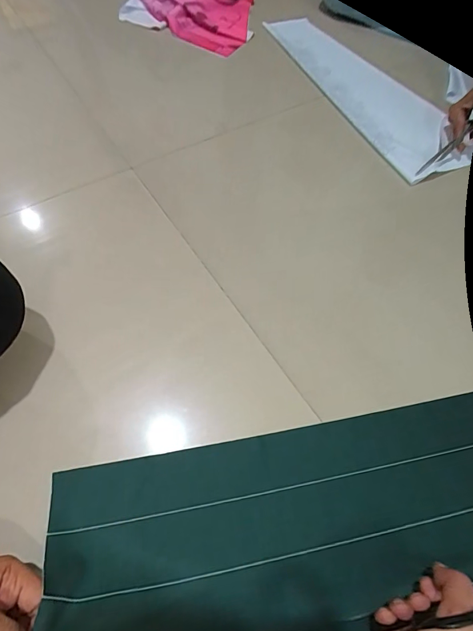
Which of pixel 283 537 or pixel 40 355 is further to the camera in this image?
pixel 40 355

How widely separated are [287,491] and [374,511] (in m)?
0.094

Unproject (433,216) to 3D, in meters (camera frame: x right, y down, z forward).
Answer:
(0.582, -0.292, 1.087)

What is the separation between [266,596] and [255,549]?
39mm

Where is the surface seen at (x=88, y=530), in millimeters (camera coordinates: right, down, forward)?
(-150, 217, 373)

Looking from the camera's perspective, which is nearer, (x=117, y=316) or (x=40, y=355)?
(x=40, y=355)

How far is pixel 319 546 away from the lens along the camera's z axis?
1.240 ft

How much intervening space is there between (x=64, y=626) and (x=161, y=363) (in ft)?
0.868

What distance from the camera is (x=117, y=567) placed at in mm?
351

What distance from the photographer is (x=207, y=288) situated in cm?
52.9

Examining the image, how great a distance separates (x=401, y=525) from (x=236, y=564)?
0.177 m

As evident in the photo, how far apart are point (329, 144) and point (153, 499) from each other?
0.653 meters

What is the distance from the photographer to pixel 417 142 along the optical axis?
2.203ft

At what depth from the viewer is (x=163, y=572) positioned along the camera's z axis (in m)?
0.356

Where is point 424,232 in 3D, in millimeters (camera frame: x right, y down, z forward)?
(521, -229, 1022)

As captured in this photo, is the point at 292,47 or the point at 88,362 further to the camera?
the point at 292,47

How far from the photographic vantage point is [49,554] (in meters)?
0.353

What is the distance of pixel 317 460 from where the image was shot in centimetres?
41.7

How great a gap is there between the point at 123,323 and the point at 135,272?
0.088 m

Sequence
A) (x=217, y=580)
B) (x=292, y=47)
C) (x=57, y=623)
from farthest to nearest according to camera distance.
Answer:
(x=292, y=47) > (x=217, y=580) > (x=57, y=623)

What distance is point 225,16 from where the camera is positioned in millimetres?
824

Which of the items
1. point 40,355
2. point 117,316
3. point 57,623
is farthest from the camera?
point 117,316

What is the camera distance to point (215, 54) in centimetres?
83.6
